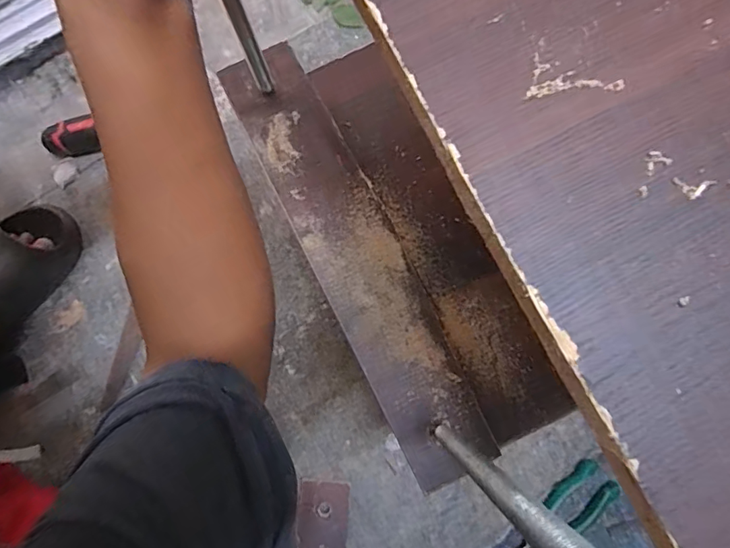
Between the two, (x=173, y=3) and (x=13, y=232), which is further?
(x=13, y=232)

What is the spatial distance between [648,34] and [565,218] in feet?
0.23

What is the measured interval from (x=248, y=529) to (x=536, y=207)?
240 mm

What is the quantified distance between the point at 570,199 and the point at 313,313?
1.975ft

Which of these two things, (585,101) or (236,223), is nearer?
(585,101)

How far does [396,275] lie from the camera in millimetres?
403

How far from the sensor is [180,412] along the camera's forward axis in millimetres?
280

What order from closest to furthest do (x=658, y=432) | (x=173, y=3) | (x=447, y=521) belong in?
(x=658, y=432) → (x=173, y=3) → (x=447, y=521)

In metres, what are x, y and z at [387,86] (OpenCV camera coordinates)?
(0.022, -0.181, 0.474)

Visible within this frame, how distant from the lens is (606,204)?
15.4 cm

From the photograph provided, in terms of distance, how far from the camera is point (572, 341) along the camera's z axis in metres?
0.15

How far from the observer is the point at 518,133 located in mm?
159

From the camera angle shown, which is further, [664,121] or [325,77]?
[325,77]

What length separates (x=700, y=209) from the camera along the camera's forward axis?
15.3 cm

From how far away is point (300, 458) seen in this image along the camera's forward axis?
689 mm

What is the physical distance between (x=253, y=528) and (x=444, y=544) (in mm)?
474

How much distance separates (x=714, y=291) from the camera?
149 mm

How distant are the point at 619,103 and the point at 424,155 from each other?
0.31m

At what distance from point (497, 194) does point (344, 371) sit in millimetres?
585

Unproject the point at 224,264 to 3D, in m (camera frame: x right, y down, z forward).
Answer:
(-0.084, -0.005, 0.292)

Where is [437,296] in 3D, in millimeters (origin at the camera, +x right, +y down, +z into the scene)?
(67, 21, 447)

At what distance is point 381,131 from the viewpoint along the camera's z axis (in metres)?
0.47

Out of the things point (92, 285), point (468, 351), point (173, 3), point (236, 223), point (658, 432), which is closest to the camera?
point (658, 432)
